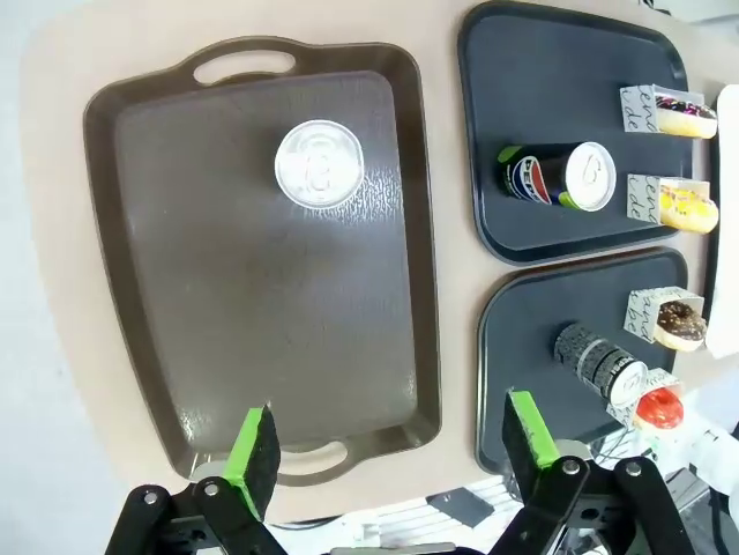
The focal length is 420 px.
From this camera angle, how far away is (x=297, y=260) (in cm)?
36.6

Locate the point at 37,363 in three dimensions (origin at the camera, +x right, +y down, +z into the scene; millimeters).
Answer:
(-354, 85, 341)

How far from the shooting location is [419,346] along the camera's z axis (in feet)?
1.345

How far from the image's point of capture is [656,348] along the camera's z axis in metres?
0.500

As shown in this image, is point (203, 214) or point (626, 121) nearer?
point (203, 214)

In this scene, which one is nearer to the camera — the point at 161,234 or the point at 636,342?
the point at 161,234

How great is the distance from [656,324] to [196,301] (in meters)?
0.502

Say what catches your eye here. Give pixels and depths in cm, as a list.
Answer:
- brown tray [139, 289]: 34.3 cm

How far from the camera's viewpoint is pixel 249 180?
338 mm

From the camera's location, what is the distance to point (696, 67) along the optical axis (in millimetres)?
392

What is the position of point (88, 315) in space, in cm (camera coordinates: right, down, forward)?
(-27.2, 3.1, 34.1)

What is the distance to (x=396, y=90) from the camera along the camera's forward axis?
0.339m

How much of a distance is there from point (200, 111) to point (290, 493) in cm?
41.4

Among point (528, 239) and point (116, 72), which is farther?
point (528, 239)

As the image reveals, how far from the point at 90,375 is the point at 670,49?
2.569 ft

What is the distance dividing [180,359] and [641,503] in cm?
38.4

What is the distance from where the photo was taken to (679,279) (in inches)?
18.62

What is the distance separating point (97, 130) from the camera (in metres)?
0.287
